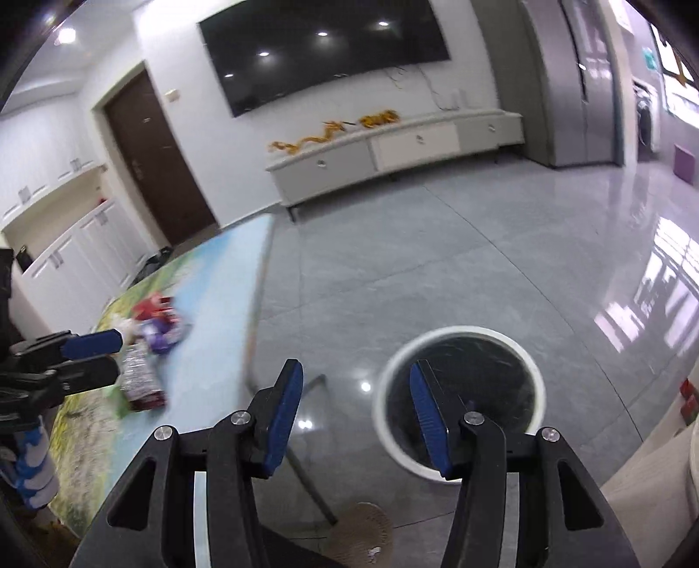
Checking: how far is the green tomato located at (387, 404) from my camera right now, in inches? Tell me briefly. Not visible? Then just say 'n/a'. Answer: n/a
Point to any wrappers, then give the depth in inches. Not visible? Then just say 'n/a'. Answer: (140, 371), 8.4 inches
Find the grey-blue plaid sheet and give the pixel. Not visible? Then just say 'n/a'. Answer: n/a
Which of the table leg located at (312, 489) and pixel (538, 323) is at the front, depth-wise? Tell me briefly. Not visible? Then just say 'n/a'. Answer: The table leg located at (312, 489) is closer.
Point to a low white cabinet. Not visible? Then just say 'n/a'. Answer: (393, 149)
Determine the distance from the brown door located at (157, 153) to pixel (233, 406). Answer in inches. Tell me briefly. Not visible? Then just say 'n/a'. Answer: ~114.4 inches
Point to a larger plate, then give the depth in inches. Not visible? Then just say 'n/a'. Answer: n/a
